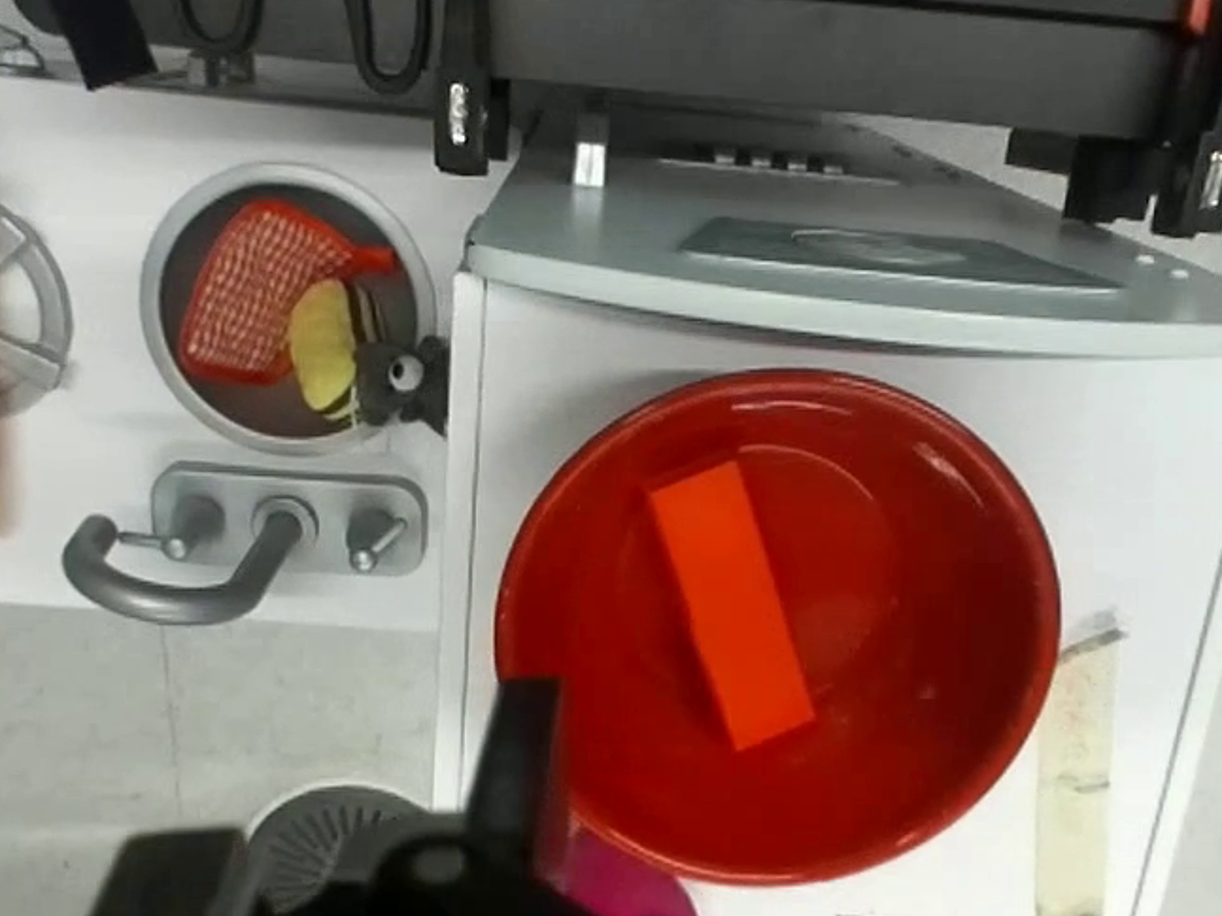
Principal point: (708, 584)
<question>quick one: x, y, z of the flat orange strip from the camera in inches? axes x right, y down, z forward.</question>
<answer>(0.4, 0.4, 16.5)</answer>
